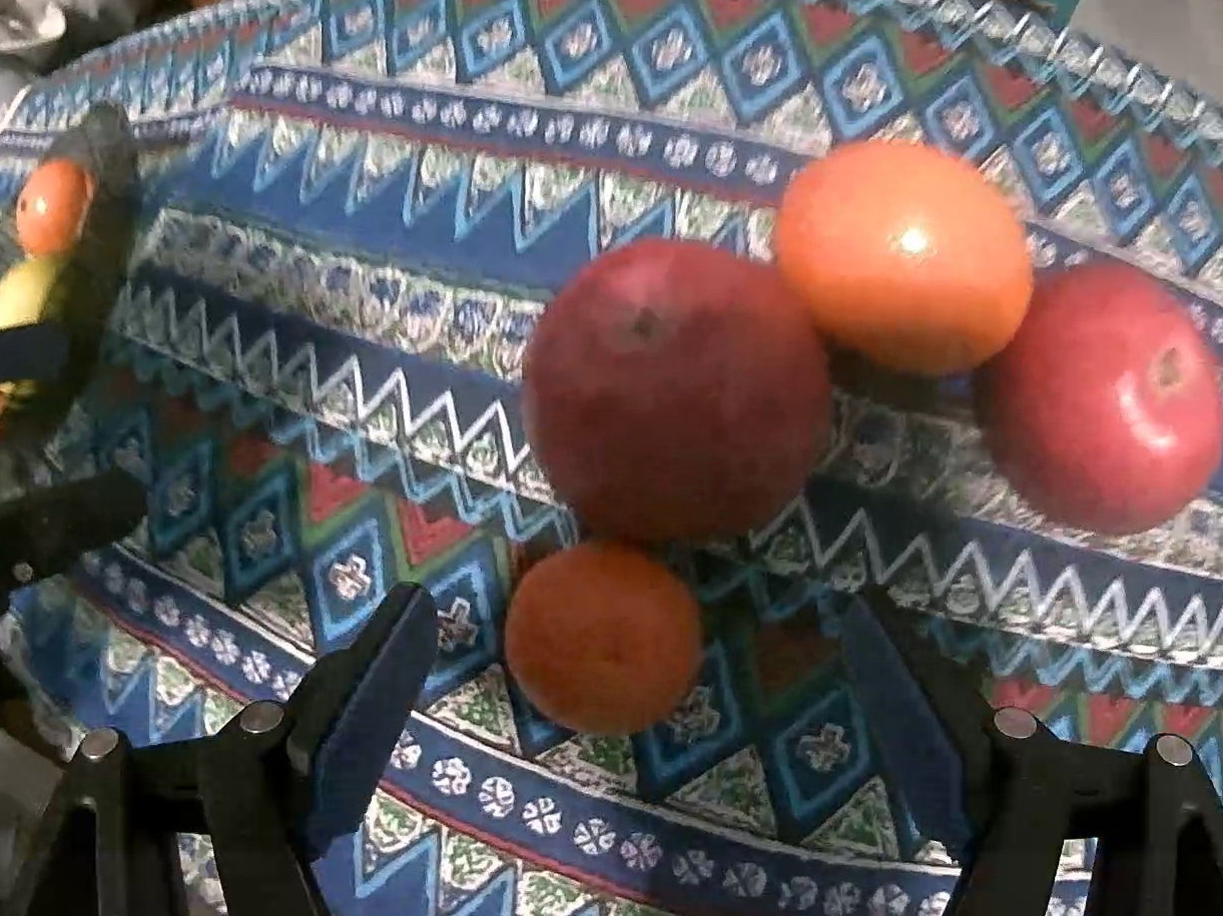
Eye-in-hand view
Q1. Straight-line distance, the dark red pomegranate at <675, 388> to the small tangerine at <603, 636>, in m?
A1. 0.052

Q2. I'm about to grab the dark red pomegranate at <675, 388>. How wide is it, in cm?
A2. 6.5

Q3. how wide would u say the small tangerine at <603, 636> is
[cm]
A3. 4.3

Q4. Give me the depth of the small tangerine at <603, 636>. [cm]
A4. 12.1

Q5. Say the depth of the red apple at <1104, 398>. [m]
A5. 0.110

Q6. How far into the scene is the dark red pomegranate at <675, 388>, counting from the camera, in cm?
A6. 11.4

